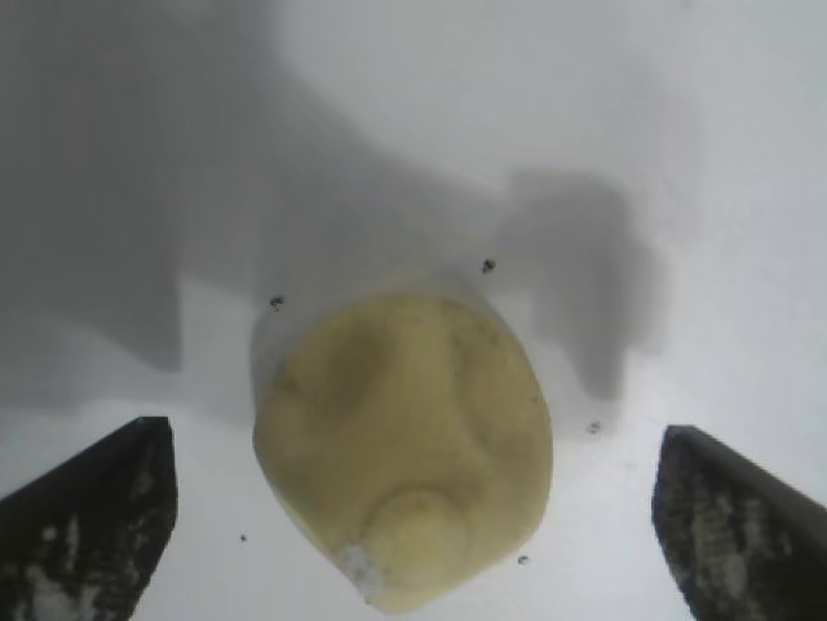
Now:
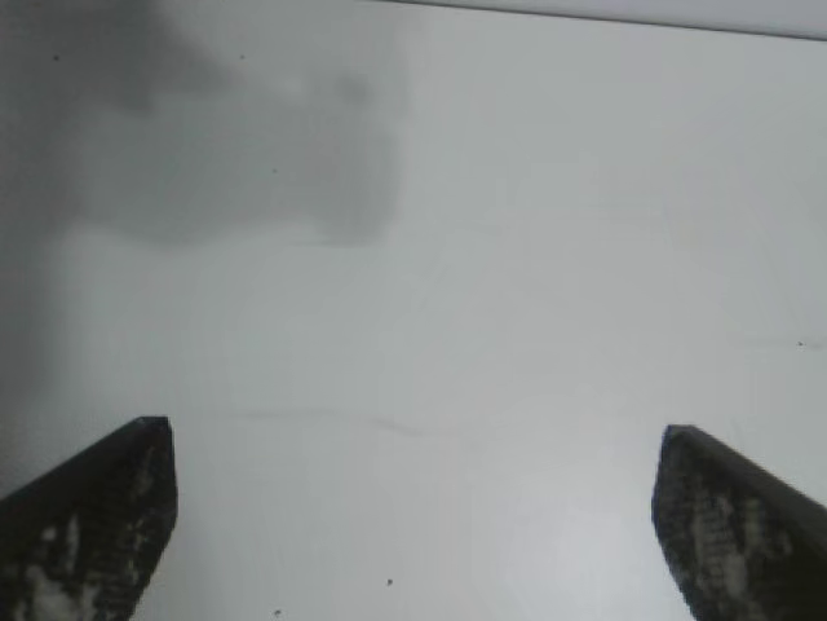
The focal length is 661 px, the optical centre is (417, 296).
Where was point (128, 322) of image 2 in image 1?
out of view
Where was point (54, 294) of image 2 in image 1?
out of view
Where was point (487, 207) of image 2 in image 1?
out of view
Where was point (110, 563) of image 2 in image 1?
on the gripper
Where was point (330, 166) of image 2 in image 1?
out of view
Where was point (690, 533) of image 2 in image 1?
on the gripper
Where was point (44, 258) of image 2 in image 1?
out of view
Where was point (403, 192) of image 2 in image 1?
out of view
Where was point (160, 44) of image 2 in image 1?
out of view
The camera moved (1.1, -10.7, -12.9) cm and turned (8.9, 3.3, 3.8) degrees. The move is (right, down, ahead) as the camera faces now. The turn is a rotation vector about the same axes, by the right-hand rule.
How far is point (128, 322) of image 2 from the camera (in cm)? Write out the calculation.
Same point in image 1: out of view, so can't triangulate
Estimated depth ≈ 26.3 cm
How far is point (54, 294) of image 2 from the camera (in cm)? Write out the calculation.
Same point in image 1: out of view, so can't triangulate
Estimated depth ≈ 26.1 cm
